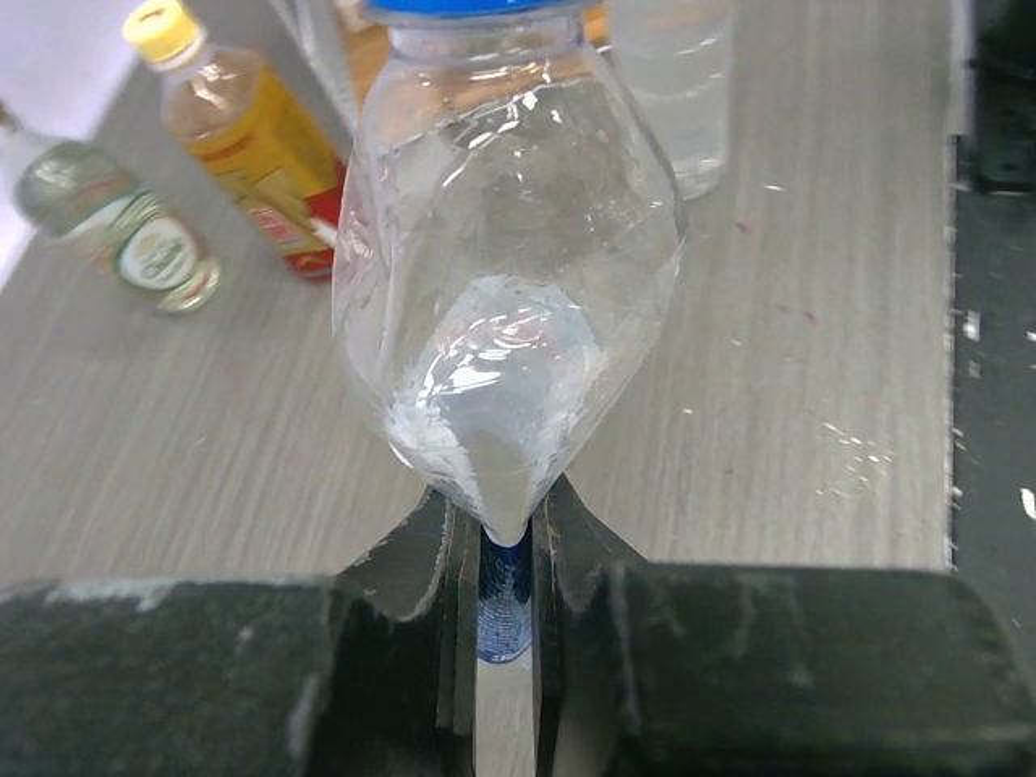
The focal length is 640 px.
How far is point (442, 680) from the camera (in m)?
0.068
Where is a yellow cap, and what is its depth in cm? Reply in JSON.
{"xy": [159, 28], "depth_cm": 29.0}
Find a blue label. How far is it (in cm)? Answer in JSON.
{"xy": [505, 570], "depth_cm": 12.2}
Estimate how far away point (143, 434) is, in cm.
43.4
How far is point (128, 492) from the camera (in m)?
0.418
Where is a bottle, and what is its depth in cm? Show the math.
Location: (84, 201)
Endpoints: (73, 250), (125, 170)
Size in pixels = √((125 − 73)² + (250 − 170)²) = 95 px
Real size ≈ 5.9 cm
Depth = focal length × real size / size in pixels = 640 × 5.9 / 95 = 39.7 cm
